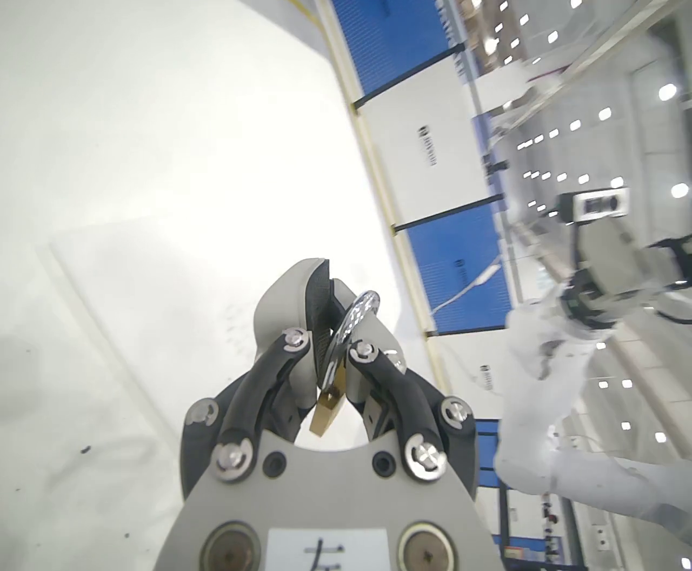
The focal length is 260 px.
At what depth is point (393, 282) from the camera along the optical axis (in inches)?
25.62

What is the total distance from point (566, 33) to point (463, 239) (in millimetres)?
5613

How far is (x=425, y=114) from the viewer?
2.526m

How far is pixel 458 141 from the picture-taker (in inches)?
98.60

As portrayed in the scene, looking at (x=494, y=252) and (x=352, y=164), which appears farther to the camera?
(x=494, y=252)

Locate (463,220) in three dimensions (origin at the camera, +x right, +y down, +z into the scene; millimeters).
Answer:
(1378, -703, 2776)

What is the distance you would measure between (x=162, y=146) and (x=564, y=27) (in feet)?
25.963

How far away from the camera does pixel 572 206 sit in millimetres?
277

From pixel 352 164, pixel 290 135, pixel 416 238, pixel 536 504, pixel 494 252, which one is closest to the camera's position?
pixel 290 135

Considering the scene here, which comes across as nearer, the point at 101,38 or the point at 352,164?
the point at 101,38

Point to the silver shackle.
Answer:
(353, 319)

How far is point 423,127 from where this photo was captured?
257.7cm

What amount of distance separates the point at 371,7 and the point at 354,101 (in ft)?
2.675

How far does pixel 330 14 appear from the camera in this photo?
2.442m

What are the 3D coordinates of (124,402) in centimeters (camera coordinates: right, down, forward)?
(-12.5, 6.9, 14.5)

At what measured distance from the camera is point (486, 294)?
2.990m

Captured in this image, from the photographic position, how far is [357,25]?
2.394 meters

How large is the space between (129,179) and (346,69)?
3288mm
